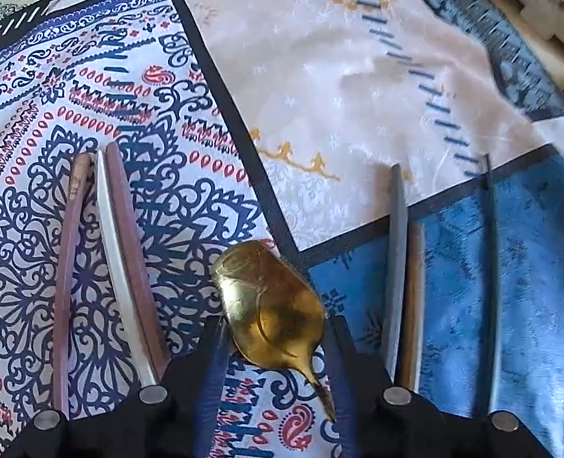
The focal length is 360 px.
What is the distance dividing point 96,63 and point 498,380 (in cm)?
25.0

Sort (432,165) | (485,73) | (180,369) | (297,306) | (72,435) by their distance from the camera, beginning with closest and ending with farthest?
(72,435), (180,369), (297,306), (432,165), (485,73)

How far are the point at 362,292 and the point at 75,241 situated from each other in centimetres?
11.7

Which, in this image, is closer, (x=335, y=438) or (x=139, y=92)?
(x=335, y=438)

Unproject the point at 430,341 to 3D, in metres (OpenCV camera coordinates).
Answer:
(0.061, 0.046, 0.135)

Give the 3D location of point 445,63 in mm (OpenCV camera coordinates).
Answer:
(96, -97, 181)

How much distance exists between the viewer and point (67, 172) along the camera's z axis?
0.139 m

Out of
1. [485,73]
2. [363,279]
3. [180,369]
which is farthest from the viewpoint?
[485,73]

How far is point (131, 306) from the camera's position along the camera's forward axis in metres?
0.123

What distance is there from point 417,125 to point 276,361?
0.423 feet

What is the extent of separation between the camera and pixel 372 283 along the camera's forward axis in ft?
0.460

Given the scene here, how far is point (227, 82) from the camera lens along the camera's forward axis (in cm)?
15.9

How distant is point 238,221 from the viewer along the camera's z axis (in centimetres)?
13.9

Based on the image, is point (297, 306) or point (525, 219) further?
point (525, 219)

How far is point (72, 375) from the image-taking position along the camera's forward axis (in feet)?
0.377

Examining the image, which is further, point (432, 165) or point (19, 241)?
point (432, 165)

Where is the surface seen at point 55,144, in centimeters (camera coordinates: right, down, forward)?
(-10.6, -4.0, 14.3)

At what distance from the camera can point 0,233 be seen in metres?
0.127

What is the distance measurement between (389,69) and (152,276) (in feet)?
0.510

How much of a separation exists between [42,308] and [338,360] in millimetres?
115

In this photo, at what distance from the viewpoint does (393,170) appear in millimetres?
155

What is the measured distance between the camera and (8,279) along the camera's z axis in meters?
0.122

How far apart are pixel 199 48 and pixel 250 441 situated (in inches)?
7.12
